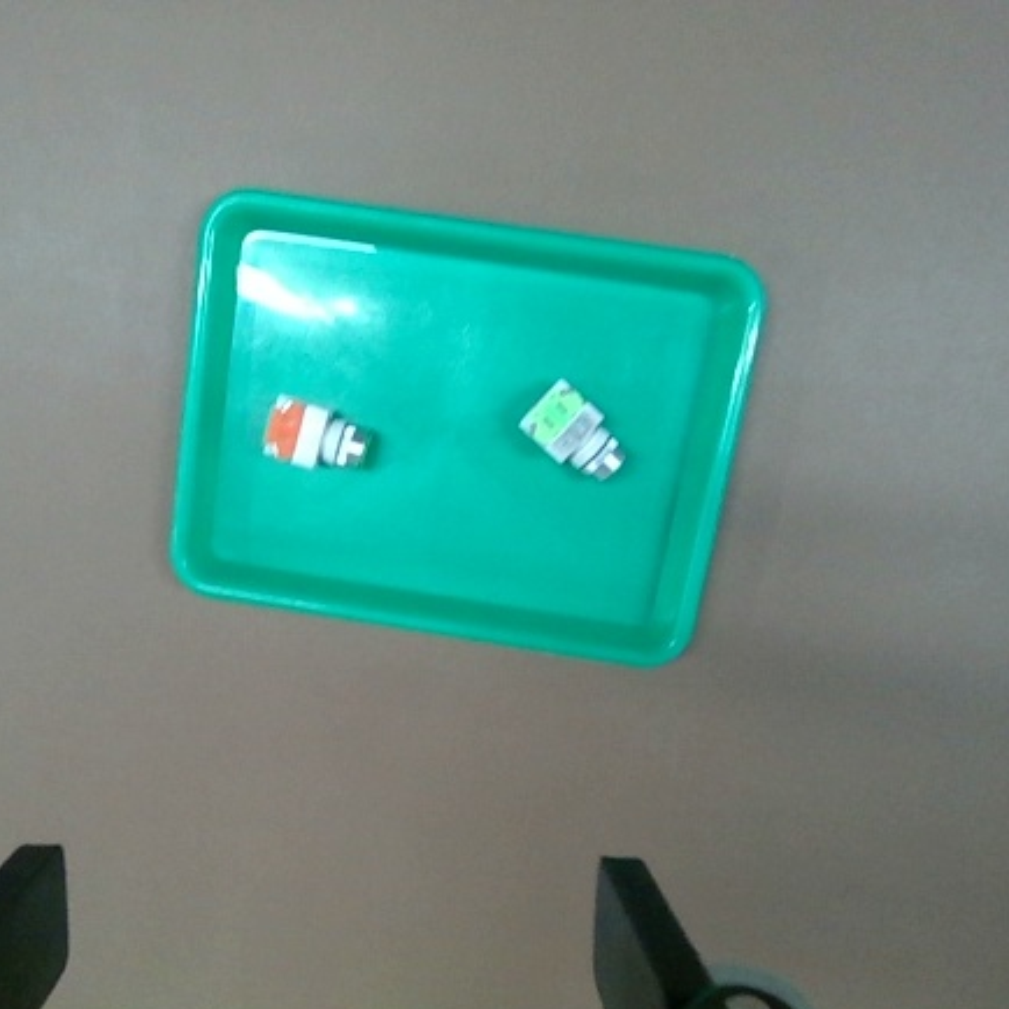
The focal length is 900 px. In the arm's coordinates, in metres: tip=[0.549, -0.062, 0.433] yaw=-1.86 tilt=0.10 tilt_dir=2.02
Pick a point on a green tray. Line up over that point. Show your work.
Green tray: at (452, 584)
Going straight down, the gripper lands at: (423, 558)
Offset right in the picture ~ 0.019 m
Offset up in the picture ~ -0.017 m
Picture right, in the arm's axes = (cos(yaw), sin(yaw)) = (cos(-1.86), sin(-1.86)) = (-0.285, -0.958)
Picture up, in the arm's axes = (-sin(yaw), cos(yaw)) = (0.958, -0.285)
Move = offset right * picture right + offset up * picture up = 0.019 * (-0.285, -0.958) + (-0.017) * (0.958, -0.285) = (-0.022, -0.013) m
New position = tip + move = (0.549, -0.062) + (-0.022, -0.013) = (0.527, -0.075) m
Length of the move = sqrt((-0.022)**2 + (-0.013)**2) = 0.026 m
Lined up already (within 0.02 m)? 0.026 >= 0.02, so no
